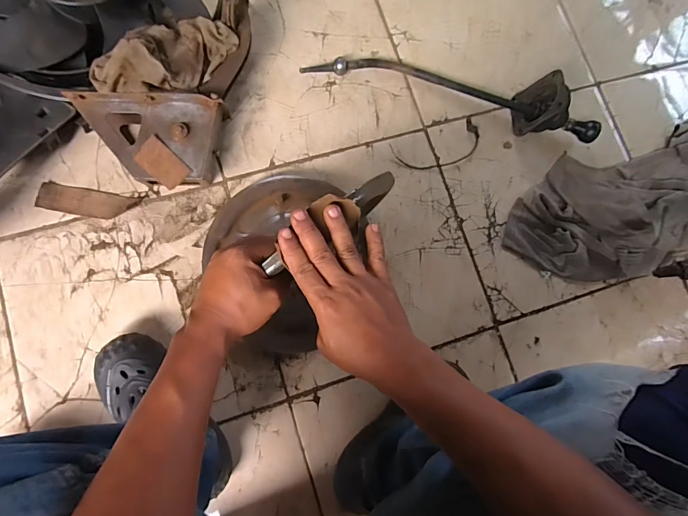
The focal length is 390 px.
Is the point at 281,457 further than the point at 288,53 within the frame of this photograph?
No

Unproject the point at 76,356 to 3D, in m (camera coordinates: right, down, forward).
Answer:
(-0.440, 0.161, 0.608)

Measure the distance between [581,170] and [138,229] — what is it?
0.848 m

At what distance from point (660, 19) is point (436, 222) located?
0.670 metres

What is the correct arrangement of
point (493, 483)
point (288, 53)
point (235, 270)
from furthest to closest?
1. point (288, 53)
2. point (235, 270)
3. point (493, 483)

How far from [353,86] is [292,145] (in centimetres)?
17.1

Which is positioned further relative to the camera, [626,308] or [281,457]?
[626,308]

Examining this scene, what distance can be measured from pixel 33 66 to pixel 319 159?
481 millimetres

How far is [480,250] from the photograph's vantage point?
746 millimetres

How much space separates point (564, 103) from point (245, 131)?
22.48 inches

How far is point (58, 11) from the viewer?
0.586m

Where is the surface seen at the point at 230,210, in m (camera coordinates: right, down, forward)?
(-0.195, -0.081, 0.648)

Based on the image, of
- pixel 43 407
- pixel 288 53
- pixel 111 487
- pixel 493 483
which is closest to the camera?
pixel 111 487

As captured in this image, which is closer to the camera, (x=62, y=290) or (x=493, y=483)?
(x=493, y=483)

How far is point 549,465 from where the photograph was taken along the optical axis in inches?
10.91

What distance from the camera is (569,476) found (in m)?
0.273

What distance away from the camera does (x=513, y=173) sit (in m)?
0.779

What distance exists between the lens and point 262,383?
0.648 metres

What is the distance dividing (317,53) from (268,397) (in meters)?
0.647

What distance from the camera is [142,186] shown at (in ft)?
2.203

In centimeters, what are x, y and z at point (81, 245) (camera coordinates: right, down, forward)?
(-45.4, -2.2, 64.0)

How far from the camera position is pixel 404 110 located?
2.509ft

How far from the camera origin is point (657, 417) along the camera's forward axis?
0.304m
